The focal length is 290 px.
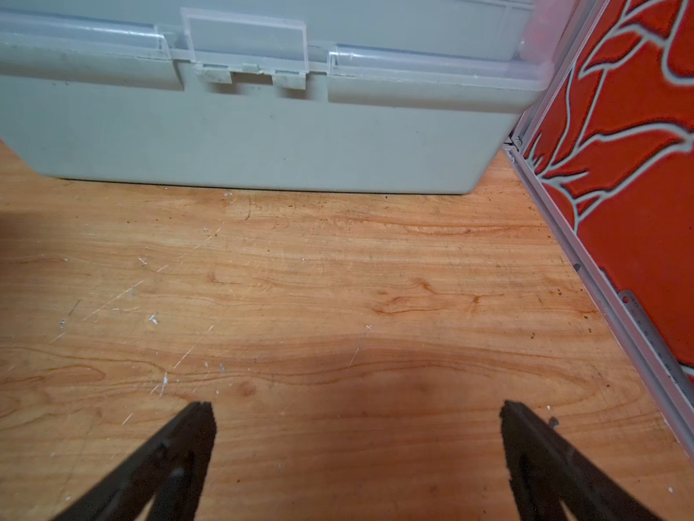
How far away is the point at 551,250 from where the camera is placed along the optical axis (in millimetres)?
266

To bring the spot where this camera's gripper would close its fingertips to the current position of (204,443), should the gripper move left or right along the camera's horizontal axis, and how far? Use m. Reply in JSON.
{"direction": "left", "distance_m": 0.049}

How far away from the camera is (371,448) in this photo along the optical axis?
161 mm

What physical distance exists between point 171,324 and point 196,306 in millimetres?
18

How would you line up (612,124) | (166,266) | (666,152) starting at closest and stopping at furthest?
(166,266), (666,152), (612,124)

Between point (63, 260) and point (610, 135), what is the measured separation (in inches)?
20.32

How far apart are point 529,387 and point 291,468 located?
0.154m

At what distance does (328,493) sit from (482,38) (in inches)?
11.03

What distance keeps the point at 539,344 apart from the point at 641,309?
16.3 cm

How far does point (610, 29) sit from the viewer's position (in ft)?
0.998

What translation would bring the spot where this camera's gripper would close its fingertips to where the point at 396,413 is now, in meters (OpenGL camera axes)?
(0.024, -0.035, -0.077)

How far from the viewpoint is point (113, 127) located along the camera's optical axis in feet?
0.739

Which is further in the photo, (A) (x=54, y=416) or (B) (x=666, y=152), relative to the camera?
(B) (x=666, y=152)

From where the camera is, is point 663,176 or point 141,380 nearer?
point 141,380

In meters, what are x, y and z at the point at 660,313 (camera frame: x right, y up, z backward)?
(0.293, -0.046, -0.256)

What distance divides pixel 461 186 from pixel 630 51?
0.728ft

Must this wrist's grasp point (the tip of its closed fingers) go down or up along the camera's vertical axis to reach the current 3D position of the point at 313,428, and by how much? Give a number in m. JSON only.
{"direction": "down", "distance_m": 0.038}

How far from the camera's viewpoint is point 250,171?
10.25 inches

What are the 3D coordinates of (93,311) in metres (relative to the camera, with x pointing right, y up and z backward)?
(-0.164, -0.031, -0.200)

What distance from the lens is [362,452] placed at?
0.160m

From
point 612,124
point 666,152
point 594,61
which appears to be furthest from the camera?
point 594,61

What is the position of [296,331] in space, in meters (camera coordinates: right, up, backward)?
(-0.033, -0.044, -0.200)

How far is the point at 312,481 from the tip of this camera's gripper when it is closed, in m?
0.082

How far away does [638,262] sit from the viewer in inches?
10.83

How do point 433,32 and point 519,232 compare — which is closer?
point 433,32

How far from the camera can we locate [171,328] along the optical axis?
196 millimetres

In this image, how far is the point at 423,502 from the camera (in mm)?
148
